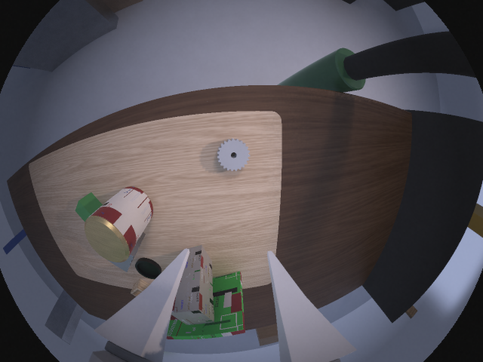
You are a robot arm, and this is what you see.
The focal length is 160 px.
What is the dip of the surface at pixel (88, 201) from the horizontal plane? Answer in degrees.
Approx. 90 degrees.
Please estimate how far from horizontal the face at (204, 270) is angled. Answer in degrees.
Approx. 90 degrees.
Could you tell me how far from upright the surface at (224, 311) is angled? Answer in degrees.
Approx. 22 degrees.
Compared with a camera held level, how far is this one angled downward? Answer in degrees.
Approx. 70 degrees.
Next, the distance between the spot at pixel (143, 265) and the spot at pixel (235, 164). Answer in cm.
Approx. 31 centimetres.
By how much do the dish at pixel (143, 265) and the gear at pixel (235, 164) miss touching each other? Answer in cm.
Approx. 26 centimetres.
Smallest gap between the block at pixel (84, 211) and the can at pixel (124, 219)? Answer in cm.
Approx. 4 centimetres.
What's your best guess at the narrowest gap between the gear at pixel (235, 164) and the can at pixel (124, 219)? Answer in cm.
Approx. 13 centimetres.
